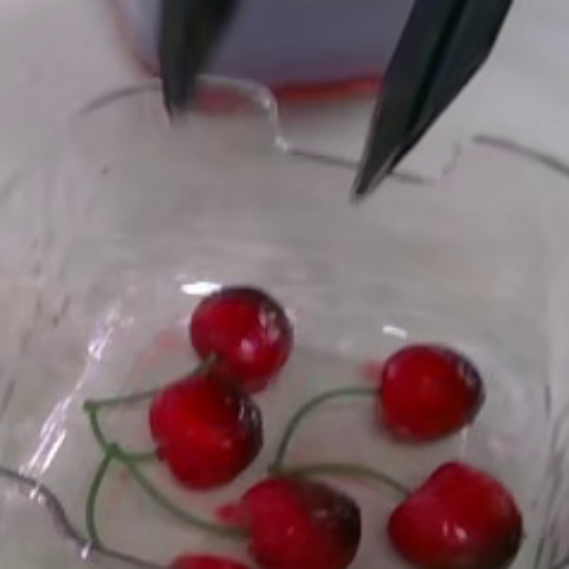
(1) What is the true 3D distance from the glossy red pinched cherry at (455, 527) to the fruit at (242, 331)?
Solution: 0.087 meters
